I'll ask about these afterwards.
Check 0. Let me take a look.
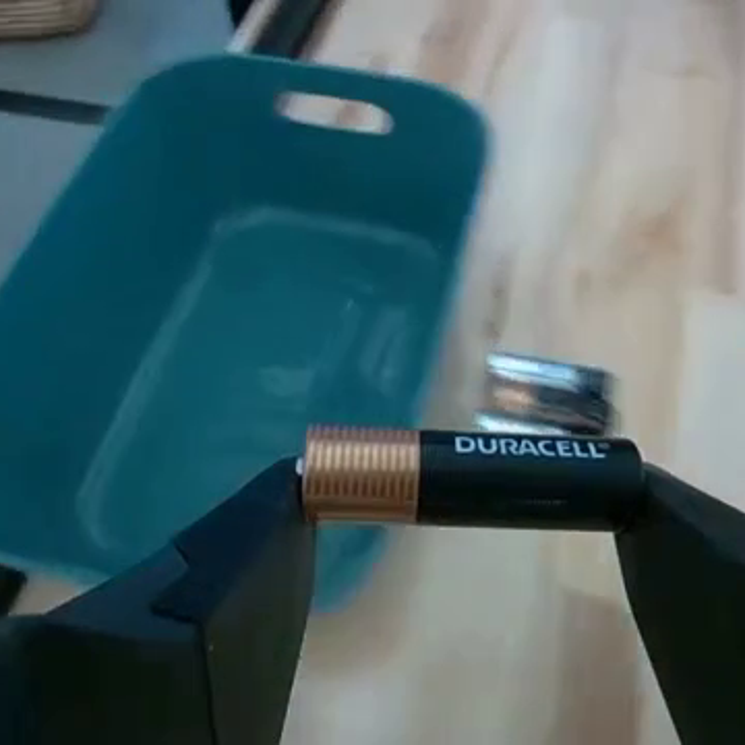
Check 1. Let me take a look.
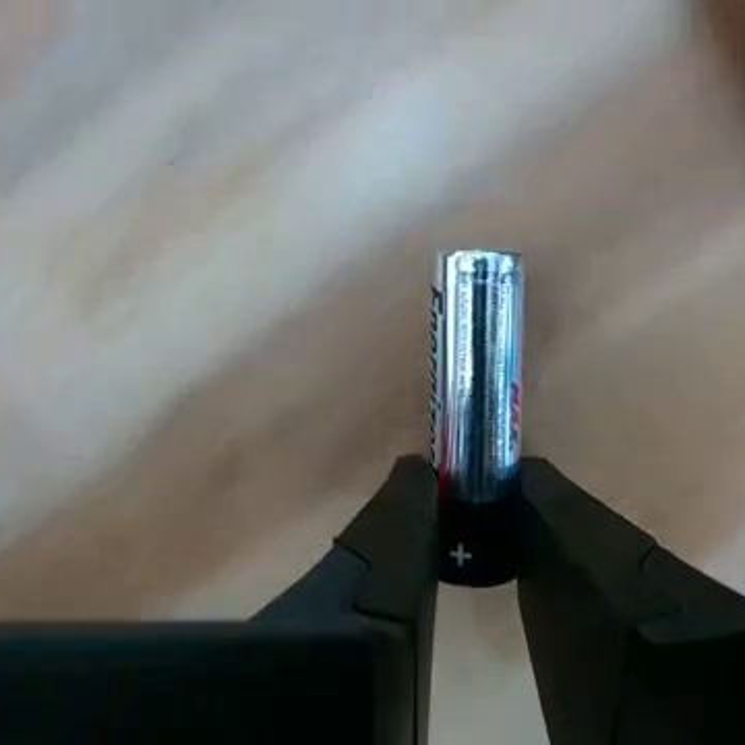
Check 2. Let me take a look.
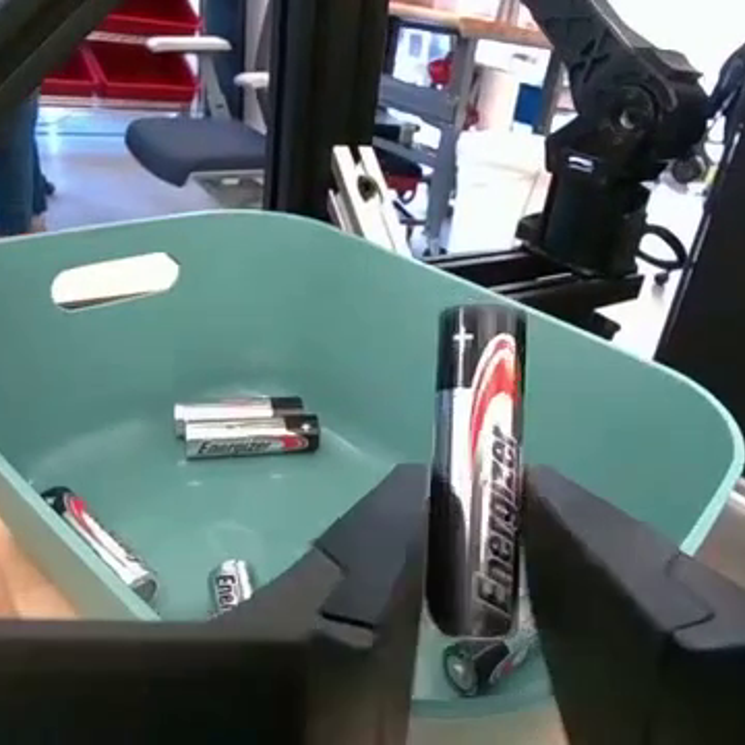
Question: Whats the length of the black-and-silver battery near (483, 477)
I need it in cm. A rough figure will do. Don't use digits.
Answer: Five centimetres

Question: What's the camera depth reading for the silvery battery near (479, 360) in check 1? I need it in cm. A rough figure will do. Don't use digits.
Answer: Nine centimetres

